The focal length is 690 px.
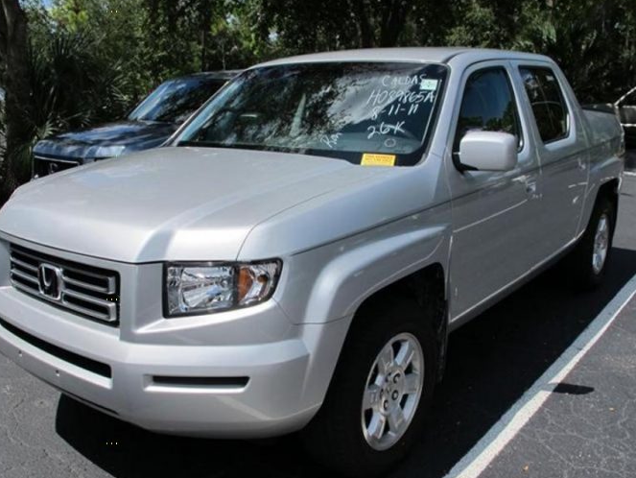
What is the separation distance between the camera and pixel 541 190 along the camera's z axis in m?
4.31

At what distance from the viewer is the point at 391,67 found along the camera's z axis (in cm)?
378

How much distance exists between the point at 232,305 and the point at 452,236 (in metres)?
1.30

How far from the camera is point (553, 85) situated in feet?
16.4

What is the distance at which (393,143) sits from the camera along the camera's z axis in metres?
3.34

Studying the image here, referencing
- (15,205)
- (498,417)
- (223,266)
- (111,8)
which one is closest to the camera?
(223,266)

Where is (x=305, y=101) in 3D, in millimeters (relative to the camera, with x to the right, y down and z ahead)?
(-70, -763, 3818)

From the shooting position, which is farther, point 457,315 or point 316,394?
point 457,315

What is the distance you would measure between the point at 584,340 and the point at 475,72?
2101mm

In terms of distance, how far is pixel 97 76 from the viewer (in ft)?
32.7

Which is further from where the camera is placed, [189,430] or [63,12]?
[63,12]

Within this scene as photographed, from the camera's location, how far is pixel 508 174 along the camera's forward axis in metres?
3.85

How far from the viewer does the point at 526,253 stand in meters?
4.24

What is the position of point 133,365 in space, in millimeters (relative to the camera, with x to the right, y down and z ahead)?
(-661, 453, 2438)

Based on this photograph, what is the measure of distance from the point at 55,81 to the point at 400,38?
1097 centimetres

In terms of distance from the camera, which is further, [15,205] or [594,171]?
[594,171]

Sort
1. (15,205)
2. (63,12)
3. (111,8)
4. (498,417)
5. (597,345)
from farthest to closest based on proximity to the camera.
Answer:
(63,12), (111,8), (597,345), (498,417), (15,205)

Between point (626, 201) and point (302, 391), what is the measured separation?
914cm

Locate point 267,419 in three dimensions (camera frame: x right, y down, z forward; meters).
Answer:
(-0.18, 0.66, 2.47)

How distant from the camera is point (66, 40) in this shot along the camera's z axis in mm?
9762

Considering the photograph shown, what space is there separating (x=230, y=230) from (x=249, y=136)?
4.58 ft

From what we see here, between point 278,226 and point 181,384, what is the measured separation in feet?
2.20

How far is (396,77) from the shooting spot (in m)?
3.69
